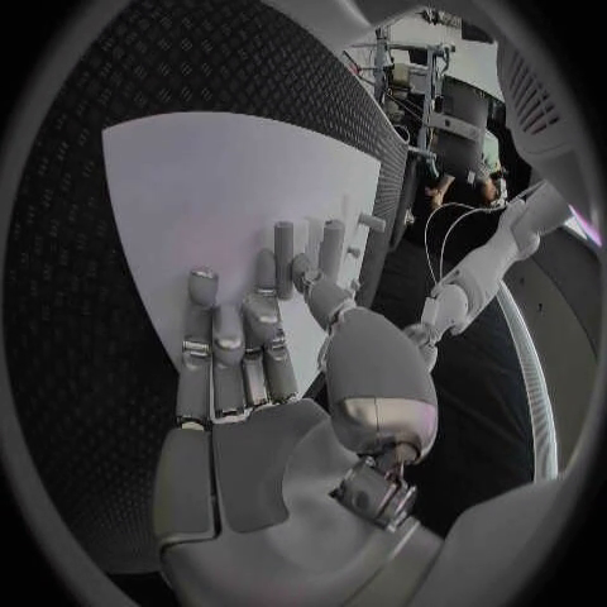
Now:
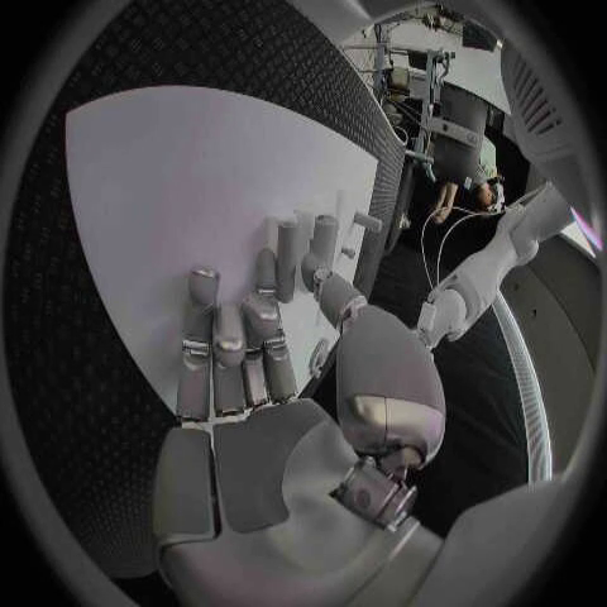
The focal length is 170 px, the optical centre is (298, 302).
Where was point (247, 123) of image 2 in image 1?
[263, 142]
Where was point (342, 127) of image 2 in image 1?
[345, 135]
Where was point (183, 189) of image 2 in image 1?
[212, 202]
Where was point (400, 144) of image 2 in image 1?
[402, 143]
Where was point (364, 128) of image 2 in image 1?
[367, 132]
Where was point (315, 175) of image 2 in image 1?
[322, 183]
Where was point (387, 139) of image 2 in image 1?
[389, 140]
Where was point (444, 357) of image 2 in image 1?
[447, 351]
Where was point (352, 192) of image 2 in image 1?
[356, 195]
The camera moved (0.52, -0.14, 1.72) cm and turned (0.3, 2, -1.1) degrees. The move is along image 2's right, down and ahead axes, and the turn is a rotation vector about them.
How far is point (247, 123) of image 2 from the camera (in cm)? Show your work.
In image 1: (263, 142)
Lens distortion: too large to triangulate
Depth ~ 7.8 cm
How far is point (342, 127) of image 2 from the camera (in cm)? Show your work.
In image 1: (345, 135)
Lens distortion: too large to triangulate
Depth ~ 15.4 cm
